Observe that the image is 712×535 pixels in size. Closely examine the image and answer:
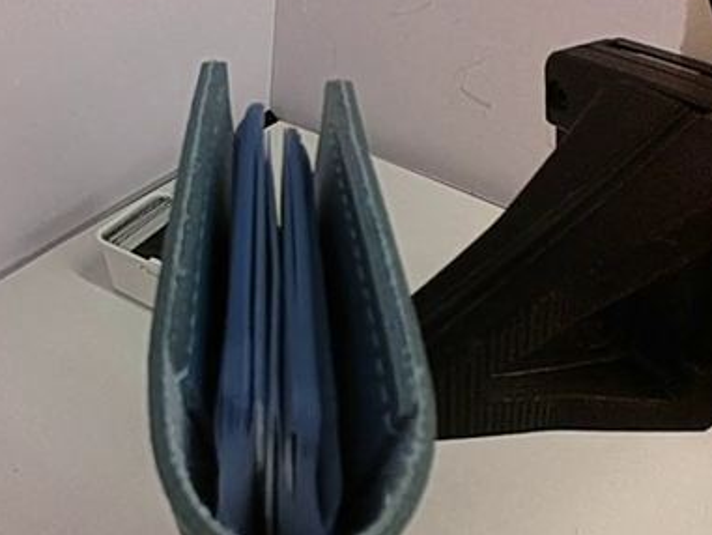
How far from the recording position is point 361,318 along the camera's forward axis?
0.067 metres

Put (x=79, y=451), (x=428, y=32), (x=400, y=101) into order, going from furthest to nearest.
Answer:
(x=400, y=101), (x=428, y=32), (x=79, y=451)

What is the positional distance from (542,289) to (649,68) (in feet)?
0.216

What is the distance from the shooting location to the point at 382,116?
2.768 ft

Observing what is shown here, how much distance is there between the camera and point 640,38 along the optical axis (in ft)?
2.066

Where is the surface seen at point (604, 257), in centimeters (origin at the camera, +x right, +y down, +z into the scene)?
(4.2, -0.1, 10.2)

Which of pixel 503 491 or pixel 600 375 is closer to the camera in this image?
pixel 600 375

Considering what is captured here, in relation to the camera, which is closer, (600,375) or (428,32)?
(600,375)

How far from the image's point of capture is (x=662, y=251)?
9.9 centimetres

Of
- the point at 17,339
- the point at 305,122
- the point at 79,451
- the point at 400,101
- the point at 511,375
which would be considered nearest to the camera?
the point at 511,375

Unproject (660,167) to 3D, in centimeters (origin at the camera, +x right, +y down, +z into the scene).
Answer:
(5.5, -1.7, 10.6)

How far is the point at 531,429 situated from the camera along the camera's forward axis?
0.377 ft

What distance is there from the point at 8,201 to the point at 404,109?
0.502 metres

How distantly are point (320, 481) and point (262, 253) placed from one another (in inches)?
1.08

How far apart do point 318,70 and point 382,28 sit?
120mm

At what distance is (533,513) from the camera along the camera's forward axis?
0.445 meters

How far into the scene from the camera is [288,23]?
0.840m

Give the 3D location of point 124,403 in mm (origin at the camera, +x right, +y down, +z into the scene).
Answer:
(-181, 109, 476)

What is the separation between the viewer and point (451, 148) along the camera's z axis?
0.817 m

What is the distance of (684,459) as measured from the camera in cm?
49.6

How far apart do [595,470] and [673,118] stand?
1.445 ft

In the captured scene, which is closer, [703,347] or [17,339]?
[703,347]

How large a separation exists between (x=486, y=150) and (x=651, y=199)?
71.2cm
